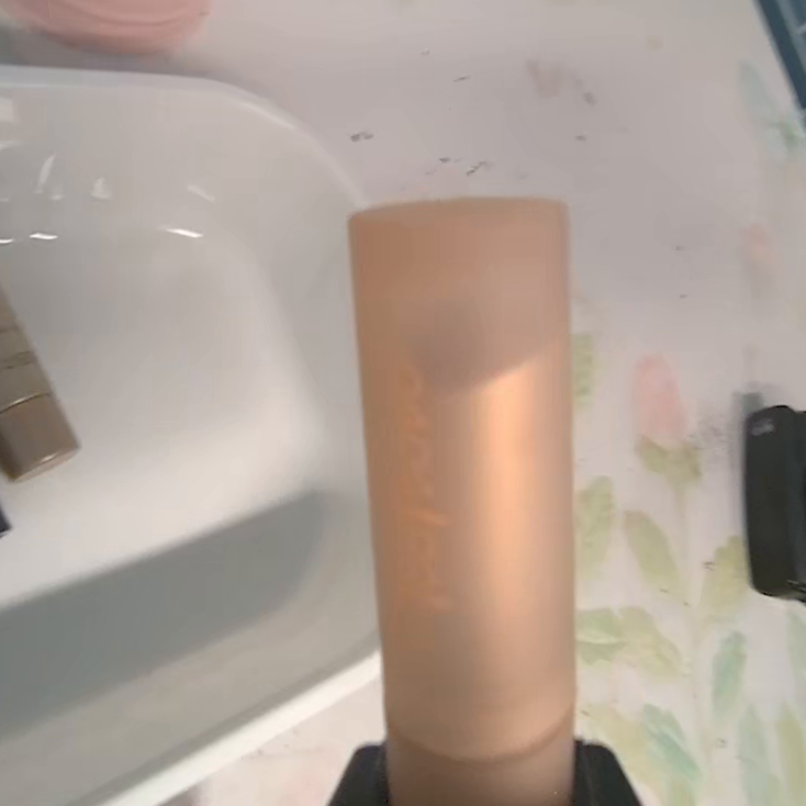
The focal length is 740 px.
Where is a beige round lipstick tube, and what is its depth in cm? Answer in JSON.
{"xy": [456, 269], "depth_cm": 6.7}
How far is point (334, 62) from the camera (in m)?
0.325
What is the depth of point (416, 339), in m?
0.068
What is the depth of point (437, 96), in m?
0.358
